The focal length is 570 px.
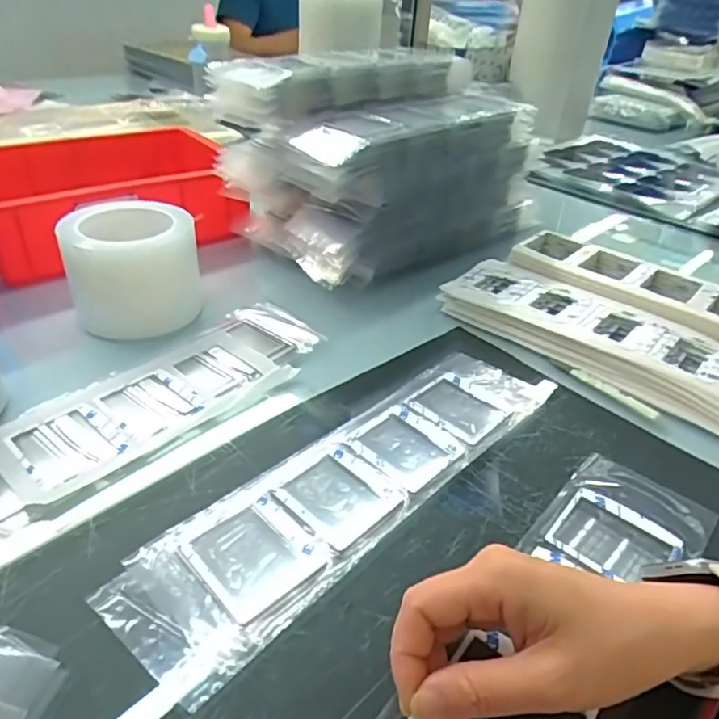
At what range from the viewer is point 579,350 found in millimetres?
498

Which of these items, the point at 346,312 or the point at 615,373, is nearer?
the point at 615,373

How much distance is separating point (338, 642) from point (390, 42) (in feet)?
3.12

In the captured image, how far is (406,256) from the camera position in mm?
623

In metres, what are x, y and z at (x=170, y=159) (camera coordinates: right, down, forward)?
(-0.263, -0.277, 0.790)

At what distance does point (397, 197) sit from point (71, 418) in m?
0.35

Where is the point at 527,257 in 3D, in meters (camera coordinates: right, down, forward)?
(0.181, -0.110, 0.611)

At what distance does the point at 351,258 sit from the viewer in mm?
572

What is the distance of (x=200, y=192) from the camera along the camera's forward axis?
63.4 cm

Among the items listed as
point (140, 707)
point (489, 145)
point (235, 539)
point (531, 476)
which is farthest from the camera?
point (489, 145)

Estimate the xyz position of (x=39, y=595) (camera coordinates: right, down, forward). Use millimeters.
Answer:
(-169, 125, 302)

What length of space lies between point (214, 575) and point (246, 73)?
0.46 meters

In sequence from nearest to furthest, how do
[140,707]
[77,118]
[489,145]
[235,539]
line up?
[140,707]
[235,539]
[489,145]
[77,118]

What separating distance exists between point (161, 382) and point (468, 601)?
0.985 ft

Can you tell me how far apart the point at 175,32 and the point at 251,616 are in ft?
4.20

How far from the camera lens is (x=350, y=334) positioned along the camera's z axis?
1.721ft

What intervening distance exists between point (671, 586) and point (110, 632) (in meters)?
0.28

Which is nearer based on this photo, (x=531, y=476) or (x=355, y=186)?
(x=531, y=476)

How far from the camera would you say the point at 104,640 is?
0.939ft

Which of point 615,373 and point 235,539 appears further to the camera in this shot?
point 615,373

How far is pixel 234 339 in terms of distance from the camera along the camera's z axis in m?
0.50

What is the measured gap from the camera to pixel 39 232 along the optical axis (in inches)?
21.84

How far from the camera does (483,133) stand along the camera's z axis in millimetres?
654
